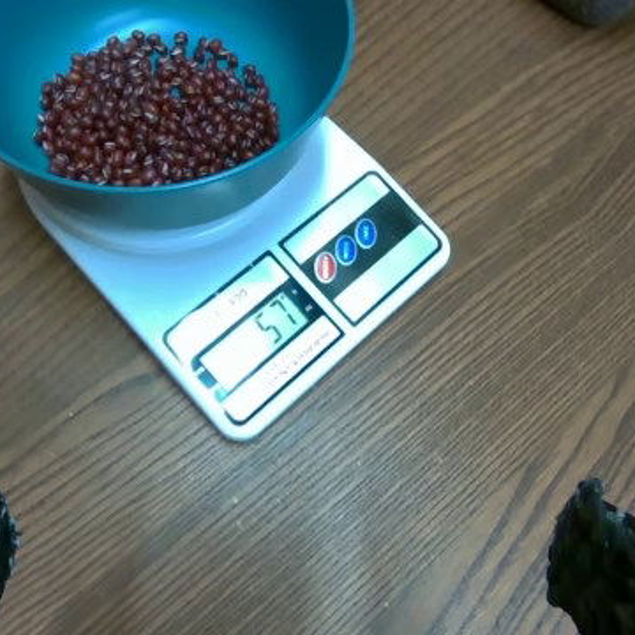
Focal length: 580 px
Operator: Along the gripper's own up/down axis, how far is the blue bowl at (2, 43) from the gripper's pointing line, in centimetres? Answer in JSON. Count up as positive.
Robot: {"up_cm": 7.1}
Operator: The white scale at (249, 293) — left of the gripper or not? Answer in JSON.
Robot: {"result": true}
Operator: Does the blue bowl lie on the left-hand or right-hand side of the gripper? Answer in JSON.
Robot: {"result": "left"}
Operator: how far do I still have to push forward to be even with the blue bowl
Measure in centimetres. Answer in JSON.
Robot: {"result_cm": 21.5}
